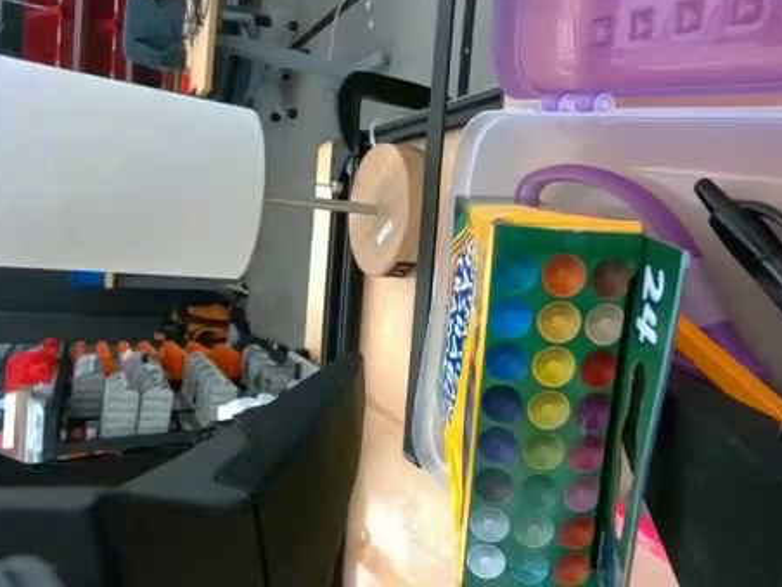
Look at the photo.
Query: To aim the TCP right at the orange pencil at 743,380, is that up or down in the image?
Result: Down
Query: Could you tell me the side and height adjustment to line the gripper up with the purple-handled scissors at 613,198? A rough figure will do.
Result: 43 mm right and 20 mm up
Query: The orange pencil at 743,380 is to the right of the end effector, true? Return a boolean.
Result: True
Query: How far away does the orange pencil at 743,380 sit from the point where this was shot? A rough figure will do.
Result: 127 mm
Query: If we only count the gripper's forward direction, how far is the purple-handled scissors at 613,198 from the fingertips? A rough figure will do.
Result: 69 mm
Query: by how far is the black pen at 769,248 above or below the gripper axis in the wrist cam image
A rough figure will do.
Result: 16 mm up
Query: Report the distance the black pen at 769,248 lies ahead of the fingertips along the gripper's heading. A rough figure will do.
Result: 29 mm
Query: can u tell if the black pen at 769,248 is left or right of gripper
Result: Right
